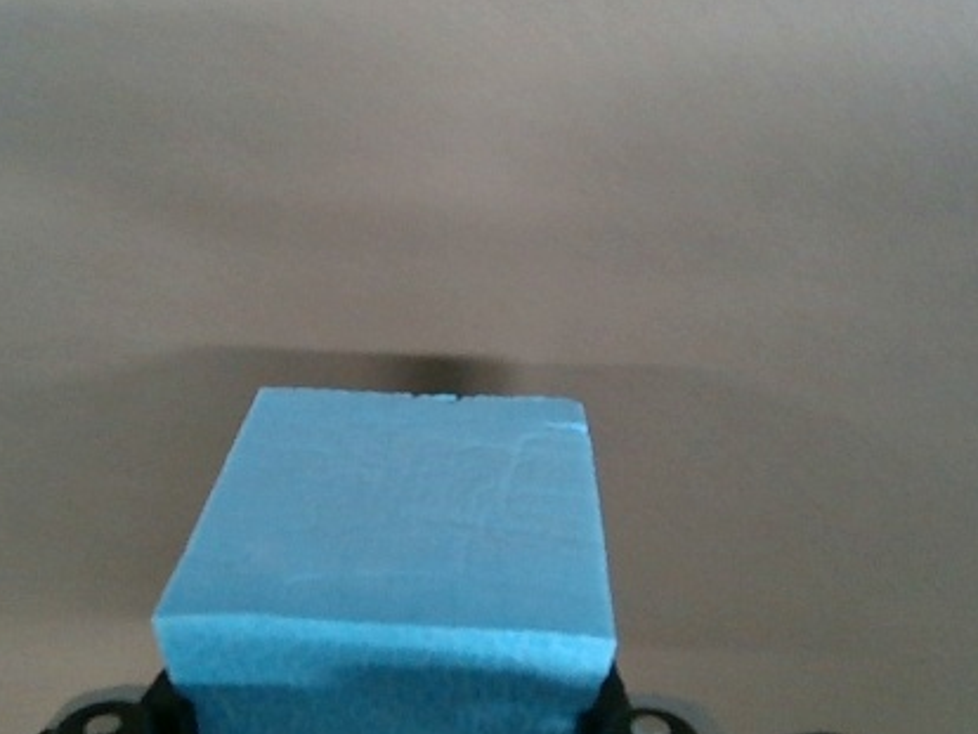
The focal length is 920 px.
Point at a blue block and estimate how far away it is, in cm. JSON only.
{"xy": [388, 633], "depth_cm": 11.4}
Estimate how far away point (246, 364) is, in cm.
19.5
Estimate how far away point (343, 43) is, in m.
0.17
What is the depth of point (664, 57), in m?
0.17
